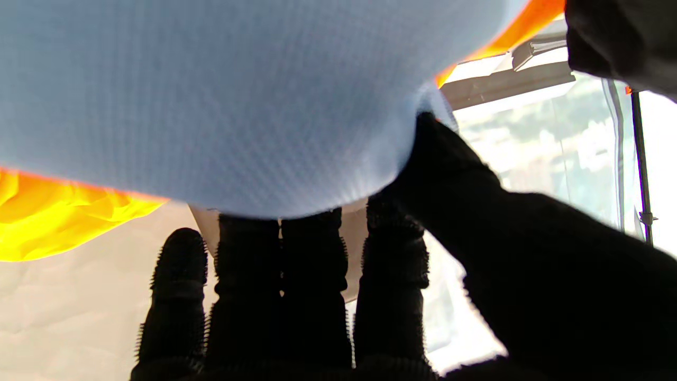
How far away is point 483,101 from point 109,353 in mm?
902

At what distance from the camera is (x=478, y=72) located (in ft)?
2.145

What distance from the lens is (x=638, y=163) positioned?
0.828 metres

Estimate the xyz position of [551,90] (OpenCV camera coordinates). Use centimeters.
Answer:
(57.3, -25.7, 73.4)

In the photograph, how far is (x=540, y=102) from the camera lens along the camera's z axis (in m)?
0.728

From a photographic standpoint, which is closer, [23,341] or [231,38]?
[231,38]

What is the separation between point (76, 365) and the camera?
48.4 centimetres

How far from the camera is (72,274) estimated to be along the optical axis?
0.483m

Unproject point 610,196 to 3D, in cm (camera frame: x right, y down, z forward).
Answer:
(78.6, 1.8, 79.4)

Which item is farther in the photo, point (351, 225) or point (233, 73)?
point (351, 225)

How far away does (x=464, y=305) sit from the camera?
61.7 centimetres

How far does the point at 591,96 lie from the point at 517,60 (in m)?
0.275

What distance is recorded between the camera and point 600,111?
790 millimetres

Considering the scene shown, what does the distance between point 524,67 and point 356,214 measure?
1.928 feet

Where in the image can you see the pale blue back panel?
(211, 106)

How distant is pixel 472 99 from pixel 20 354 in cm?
97.8

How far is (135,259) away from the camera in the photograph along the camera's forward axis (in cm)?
50.8

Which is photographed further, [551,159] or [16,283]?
[551,159]
